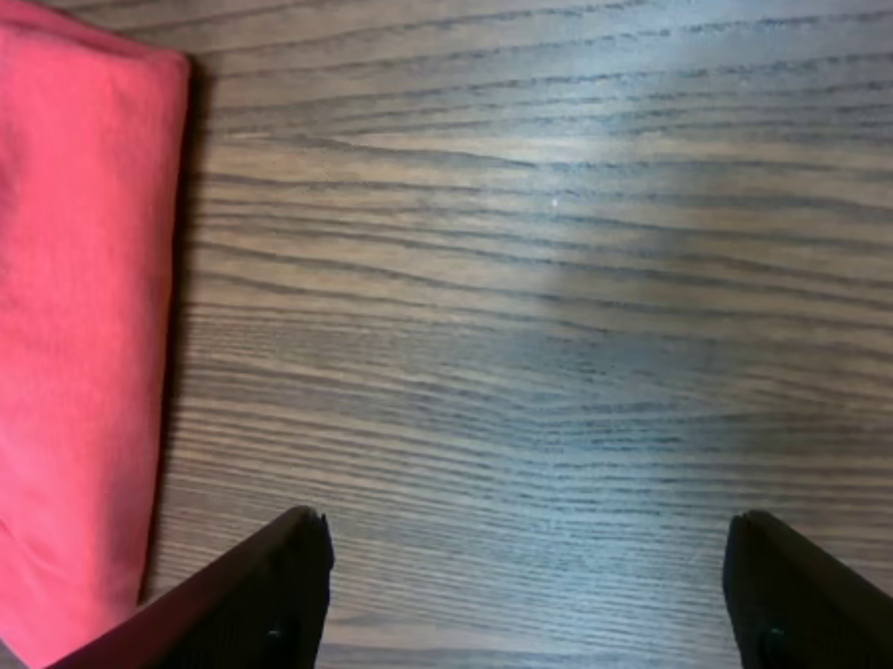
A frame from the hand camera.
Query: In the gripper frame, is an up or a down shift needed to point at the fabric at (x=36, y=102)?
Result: up
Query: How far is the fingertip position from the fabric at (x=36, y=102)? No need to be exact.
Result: approx. 18cm
